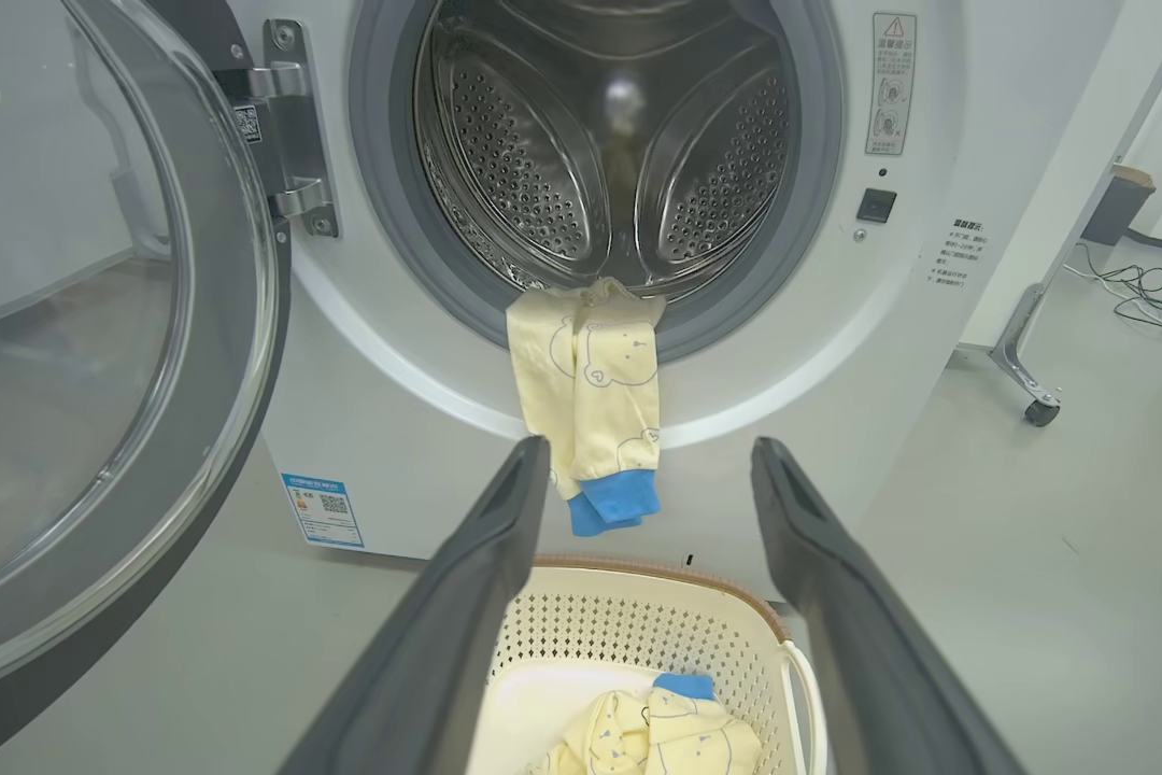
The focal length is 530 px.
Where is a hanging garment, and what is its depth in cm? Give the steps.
Location: (595, 378)
Opposite edges: (523, 417), (660, 398)
Span in the image = sqrt((660 - 523)^2 + (417 - 398)^2) = 138 px
Actual span ≈ 11.9 cm
Depth = focal length * actual span / span in the image = 530 * 11.9 / 138 = 45.7 cm
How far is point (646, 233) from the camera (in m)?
0.749
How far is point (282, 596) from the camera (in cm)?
57.4
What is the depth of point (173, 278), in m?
0.281
